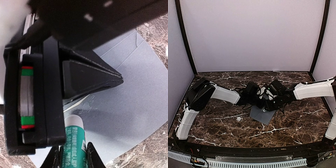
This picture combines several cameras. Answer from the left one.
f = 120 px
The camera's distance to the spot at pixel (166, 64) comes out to 0.122 m.
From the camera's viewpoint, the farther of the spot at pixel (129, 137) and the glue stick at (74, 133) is the spot at pixel (129, 137).
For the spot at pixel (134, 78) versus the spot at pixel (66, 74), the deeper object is the spot at pixel (134, 78).
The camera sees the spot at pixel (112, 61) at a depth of 0.132 m.
